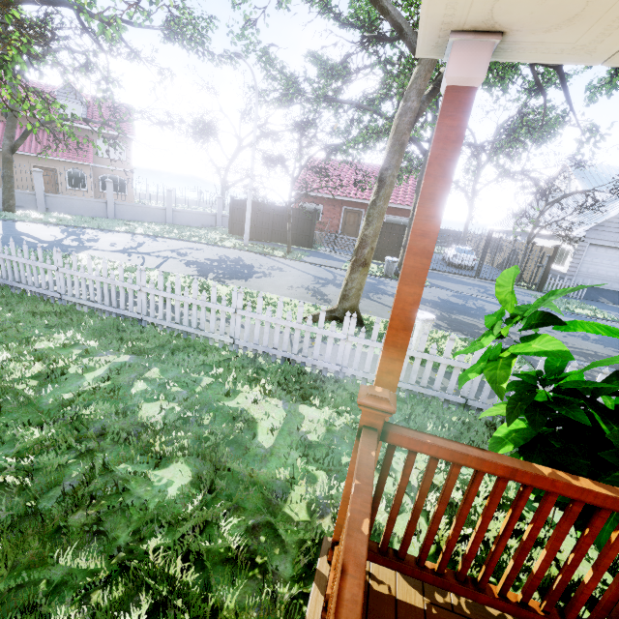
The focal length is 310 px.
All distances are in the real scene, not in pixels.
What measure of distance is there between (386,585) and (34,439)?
3374 mm

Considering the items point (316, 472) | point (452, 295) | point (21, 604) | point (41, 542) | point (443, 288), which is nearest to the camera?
point (21, 604)

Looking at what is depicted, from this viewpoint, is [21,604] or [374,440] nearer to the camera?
[374,440]

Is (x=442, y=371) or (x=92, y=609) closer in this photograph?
(x=92, y=609)

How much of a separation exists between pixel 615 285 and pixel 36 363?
1031 inches

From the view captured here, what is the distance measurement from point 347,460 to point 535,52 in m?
3.66

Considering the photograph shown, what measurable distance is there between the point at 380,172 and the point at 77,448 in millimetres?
7309

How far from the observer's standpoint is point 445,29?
1.61 m

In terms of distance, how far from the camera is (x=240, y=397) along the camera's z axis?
4293 mm

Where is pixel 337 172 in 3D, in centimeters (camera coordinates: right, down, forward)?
(234, -1162, 2628)

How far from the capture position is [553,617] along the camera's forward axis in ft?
4.80

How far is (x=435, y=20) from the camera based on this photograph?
1550mm

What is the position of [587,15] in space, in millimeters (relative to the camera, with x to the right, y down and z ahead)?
(1225, -1293, 1363)

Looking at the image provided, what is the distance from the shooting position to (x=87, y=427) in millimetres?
3332

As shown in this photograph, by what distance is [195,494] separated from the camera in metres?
2.71

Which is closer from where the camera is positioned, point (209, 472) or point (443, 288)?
point (209, 472)

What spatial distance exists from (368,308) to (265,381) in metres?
6.06

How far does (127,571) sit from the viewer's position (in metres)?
2.19

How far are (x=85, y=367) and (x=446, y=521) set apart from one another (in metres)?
4.76

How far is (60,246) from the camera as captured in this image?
12.1m

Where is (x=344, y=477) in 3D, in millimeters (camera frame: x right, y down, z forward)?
(371, 1762, 3250)

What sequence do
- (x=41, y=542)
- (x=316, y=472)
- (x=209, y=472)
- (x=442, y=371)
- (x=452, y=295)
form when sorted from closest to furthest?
(x=41, y=542)
(x=209, y=472)
(x=316, y=472)
(x=442, y=371)
(x=452, y=295)

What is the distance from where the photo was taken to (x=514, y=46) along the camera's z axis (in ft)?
5.46
